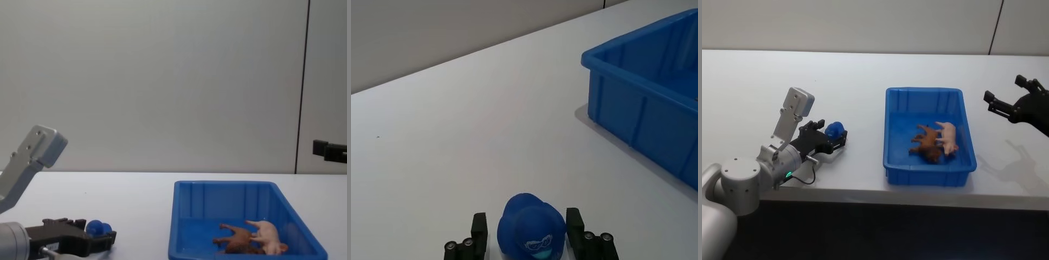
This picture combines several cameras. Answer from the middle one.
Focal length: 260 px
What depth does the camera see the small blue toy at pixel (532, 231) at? The small blue toy at pixel (532, 231) sits about 0.144 metres away.
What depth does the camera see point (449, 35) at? Point (449, 35) sits about 0.415 metres away.
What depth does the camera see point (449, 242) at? Point (449, 242) sits about 0.156 metres away.
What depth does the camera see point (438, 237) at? Point (438, 237) sits about 0.186 metres away.
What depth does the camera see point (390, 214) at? Point (390, 214) sits about 0.205 metres away.
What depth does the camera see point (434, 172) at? Point (434, 172) sits about 0.236 metres away.
